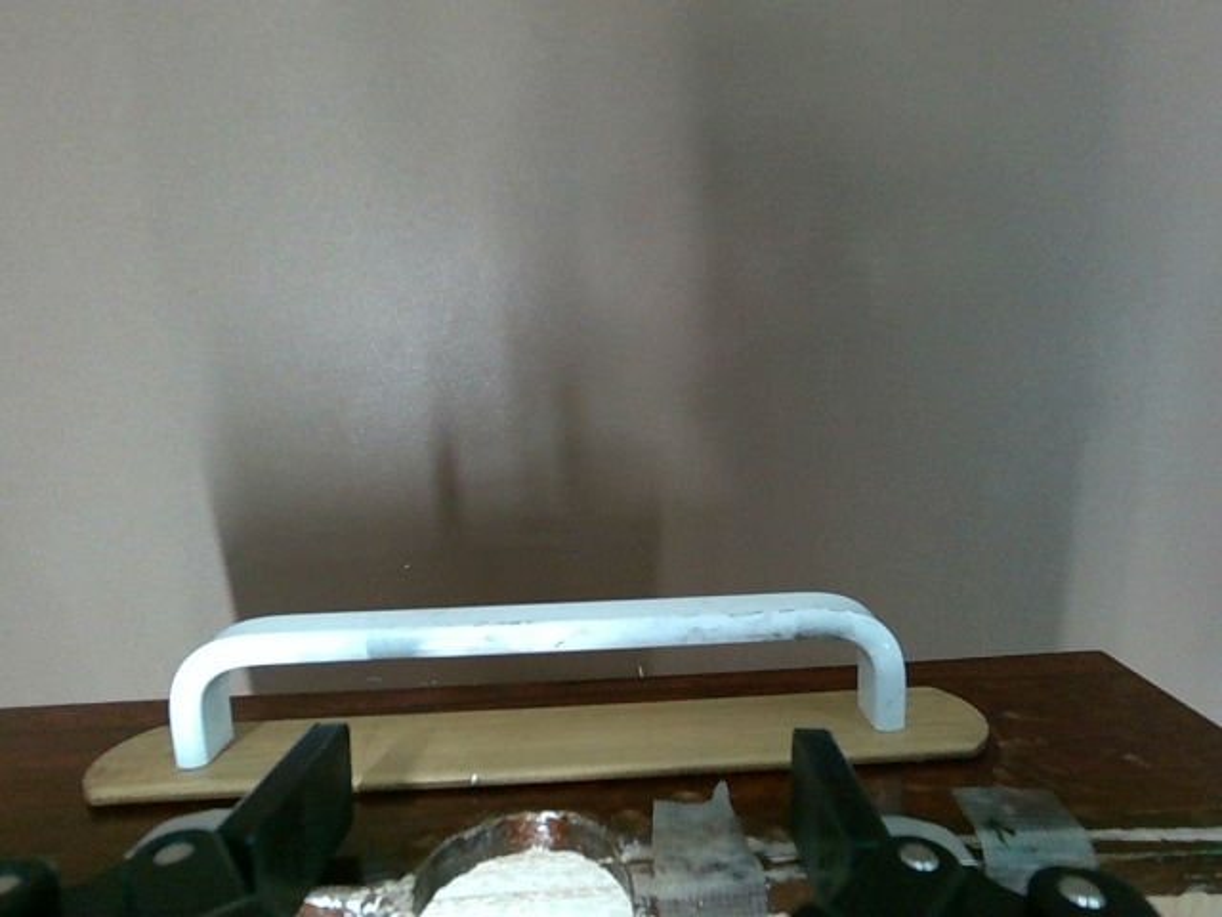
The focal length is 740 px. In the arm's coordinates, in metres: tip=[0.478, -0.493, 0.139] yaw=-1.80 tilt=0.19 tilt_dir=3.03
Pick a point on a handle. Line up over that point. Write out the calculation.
Handle: pixel (795, 616)
Going straight down, the gripper lands at: (570, 746)
Gap right in the image ≈ 0.051 m
Gap up in the image ≈ 0.026 m
Image right, in the arm's axes = (cos(yaw), sin(yaw)) = (cos(-1.80), sin(-1.80)) = (-0.227, -0.974)
Image up, in the arm's axes = (-sin(yaw), cos(yaw)) = (0.974, -0.227)
Move = gap right × image right + gap up × image up = 0.051 × (-0.227, -0.974) + 0.026 × (0.974, -0.227) = (0.014, -0.056) m
New position = tip + move = (0.478, -0.493) + (0.014, -0.056) = (0.492, -0.549) m
Length of the move = √(0.014² + (-0.056)²) = 0.058 m
Lined up before the move (within 0.02 m)? 0.058 ≥ 0.02, so no
